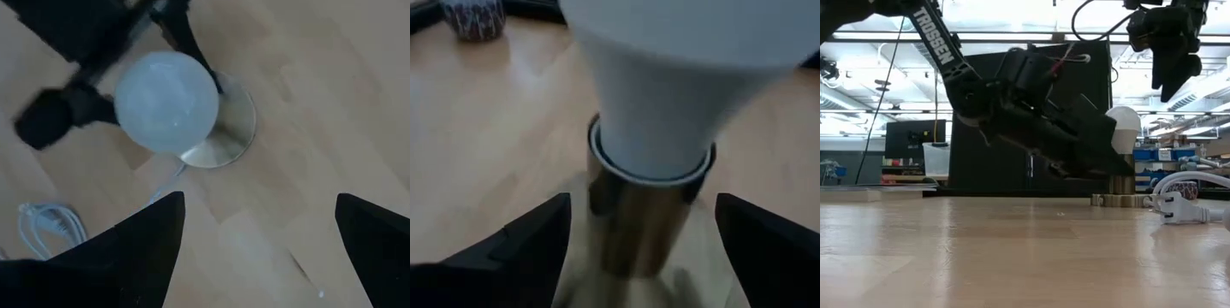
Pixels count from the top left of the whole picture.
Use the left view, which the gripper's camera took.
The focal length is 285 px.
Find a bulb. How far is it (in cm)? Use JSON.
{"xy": [166, 102], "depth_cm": 15.7}
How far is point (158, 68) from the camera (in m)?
0.158
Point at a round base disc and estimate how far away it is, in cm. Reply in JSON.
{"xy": [230, 139], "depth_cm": 29.4}
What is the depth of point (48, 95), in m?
0.208
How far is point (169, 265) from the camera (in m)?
0.090
